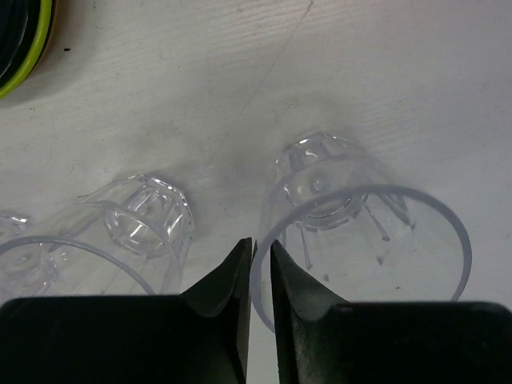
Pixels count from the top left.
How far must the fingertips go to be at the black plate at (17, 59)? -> The black plate at (17, 59) is 14.2 cm away.
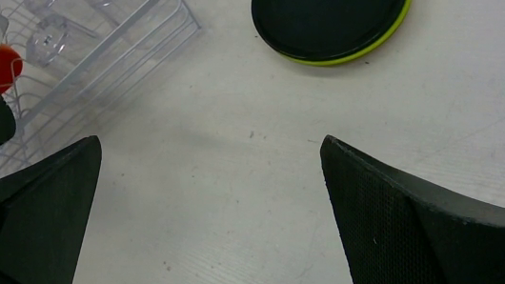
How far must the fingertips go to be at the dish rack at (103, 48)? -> The dish rack at (103, 48) is 25.1 cm away.
